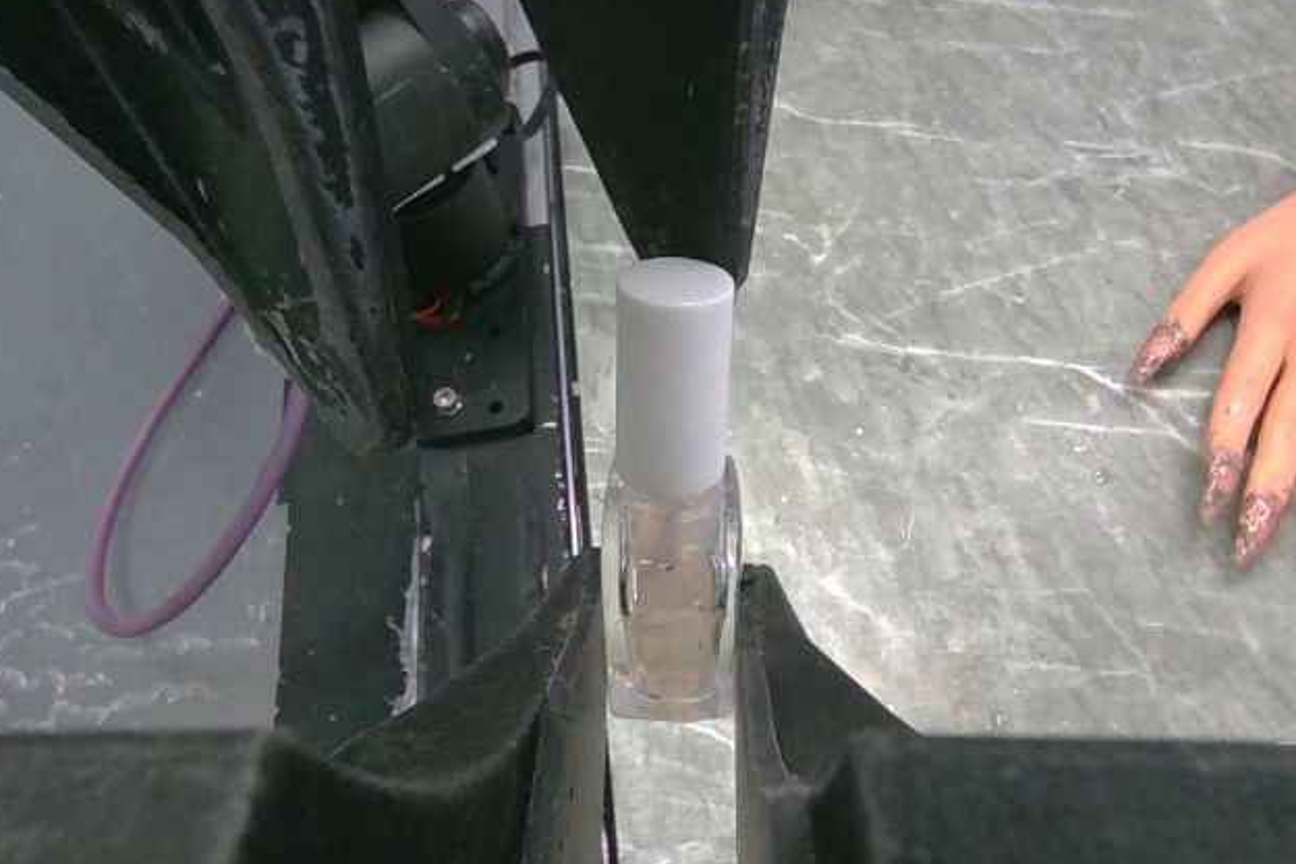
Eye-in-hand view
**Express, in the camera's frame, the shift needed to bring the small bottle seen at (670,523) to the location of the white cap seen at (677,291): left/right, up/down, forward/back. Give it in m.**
0.001 m right; 0.030 m up; 0.014 m back

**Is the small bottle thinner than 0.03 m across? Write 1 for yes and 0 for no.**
1

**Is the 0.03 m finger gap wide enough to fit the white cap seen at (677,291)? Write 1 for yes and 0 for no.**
1

